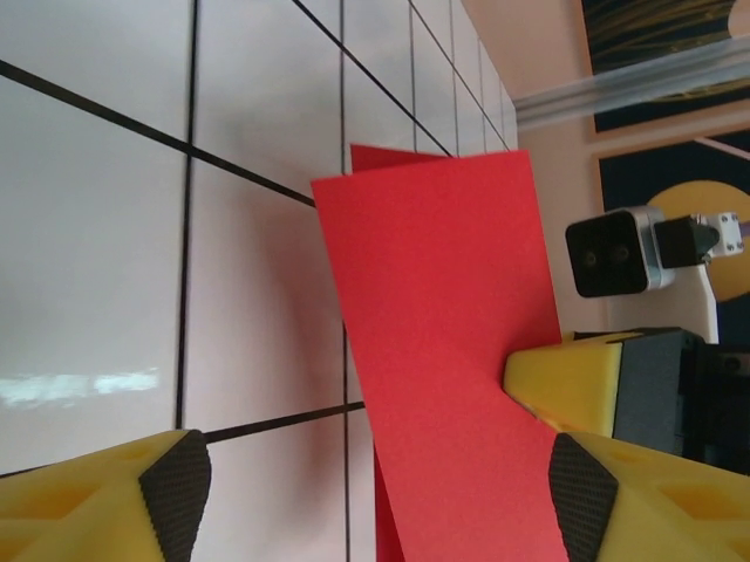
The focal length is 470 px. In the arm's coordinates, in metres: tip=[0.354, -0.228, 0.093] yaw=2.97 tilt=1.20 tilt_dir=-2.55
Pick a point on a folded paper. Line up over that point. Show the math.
Folded paper: at (440, 340)
Where the gripper would land: (122, 435)
Offset right in the image ≈ 0.072 m
Offset up in the image ≈ 0.031 m
Image right, in the arm's axes = (cos(yaw), sin(yaw)) = (cos(2.97), sin(2.97)) = (-0.985, 0.171)
Image up, in the arm's axes = (-sin(yaw), cos(yaw)) = (-0.171, -0.985)
Move = offset right × image right + offset up × image up = 0.072 × (-0.985, 0.171) + 0.031 × (-0.171, -0.985) = (-0.076, -0.018) m
Target = tip + move = (0.354, -0.228) + (-0.076, -0.018) = (0.278, -0.246) m
Distance to move = √((-0.076)² + (-0.018)²) = 0.078 m
Lined up before the move (within 0.02 m)? 0.078 ≥ 0.02, so no
